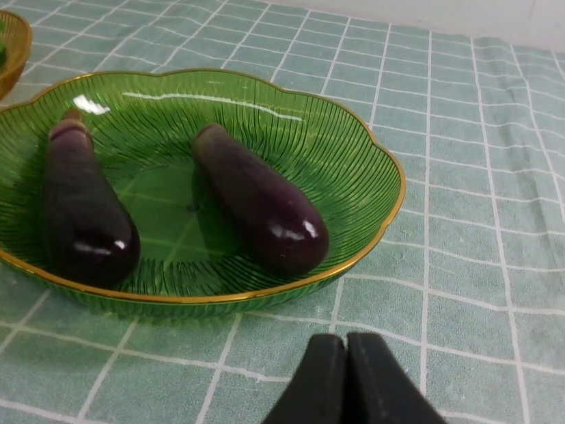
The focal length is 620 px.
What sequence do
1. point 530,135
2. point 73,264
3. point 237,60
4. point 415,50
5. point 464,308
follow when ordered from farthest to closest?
point 415,50 → point 237,60 → point 530,135 → point 464,308 → point 73,264

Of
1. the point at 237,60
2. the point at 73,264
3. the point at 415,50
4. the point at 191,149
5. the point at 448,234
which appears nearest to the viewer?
the point at 73,264

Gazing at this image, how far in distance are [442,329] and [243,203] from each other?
12.7 centimetres

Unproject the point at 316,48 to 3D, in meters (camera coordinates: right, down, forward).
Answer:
(0.036, -0.174, 0.659)

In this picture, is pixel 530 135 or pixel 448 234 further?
pixel 530 135

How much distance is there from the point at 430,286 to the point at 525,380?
0.075 metres

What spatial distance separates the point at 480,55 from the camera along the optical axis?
2.250ft

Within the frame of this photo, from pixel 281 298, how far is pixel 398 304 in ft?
0.248

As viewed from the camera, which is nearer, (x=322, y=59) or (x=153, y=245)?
(x=153, y=245)

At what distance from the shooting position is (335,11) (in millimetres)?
767

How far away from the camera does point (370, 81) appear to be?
0.601 meters

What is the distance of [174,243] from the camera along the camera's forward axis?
1.211 feet

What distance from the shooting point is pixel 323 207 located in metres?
0.407

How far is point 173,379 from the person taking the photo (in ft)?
0.946

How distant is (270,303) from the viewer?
0.988 feet

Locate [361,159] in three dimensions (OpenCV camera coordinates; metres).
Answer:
(0.053, -0.035, 0.410)

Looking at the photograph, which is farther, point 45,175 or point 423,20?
point 423,20

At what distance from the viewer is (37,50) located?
0.592 m

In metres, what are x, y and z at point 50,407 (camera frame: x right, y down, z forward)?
(-0.098, 0.084, 0.272)

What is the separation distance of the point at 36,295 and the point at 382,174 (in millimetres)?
209

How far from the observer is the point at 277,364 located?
0.298 m

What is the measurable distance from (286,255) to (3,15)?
0.351 metres

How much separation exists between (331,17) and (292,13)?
0.047 meters
